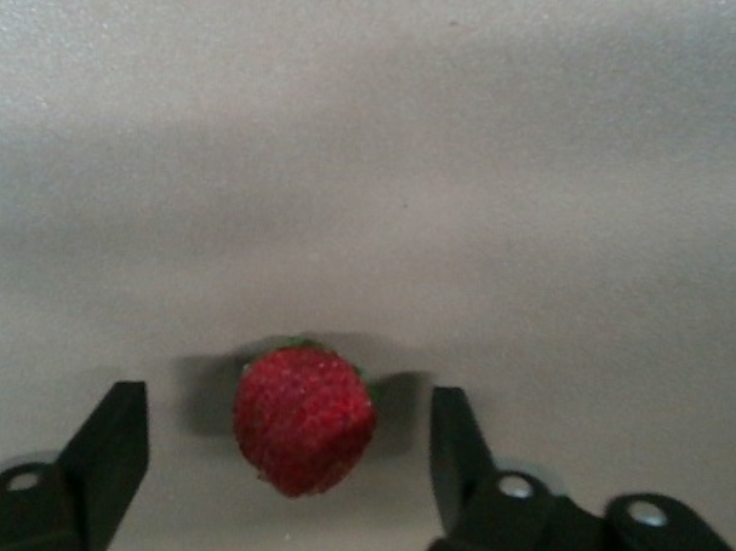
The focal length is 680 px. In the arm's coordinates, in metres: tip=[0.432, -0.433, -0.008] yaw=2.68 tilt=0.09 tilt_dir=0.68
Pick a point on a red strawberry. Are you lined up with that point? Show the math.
Red strawberry: pixel (303, 418)
Spot straight below the gripper: (288, 439)
Offset right in the picture: about 0.006 m
Offset up in the picture: about 0.020 m
Picture right, in the arm's axes = (cos(yaw), sin(yaw)) = (cos(2.68), sin(2.68)) = (-0.895, 0.445)
Picture up, in the arm's axes = (-sin(yaw), cos(yaw)) = (-0.445, -0.895)
Move = offset right * picture right + offset up * picture up = 0.006 * (-0.895, 0.445) + 0.020 * (-0.445, -0.895) = (-0.014, -0.015) m
Goal = tip + move = (0.432, -0.433) + (-0.014, -0.015) = (0.418, -0.448) m
Length of the move = sqrt((-0.014)^2 + (-0.015)^2) = 0.021 m
Lined up (within 0.02 m)? 0.021 >= 0.02, so no
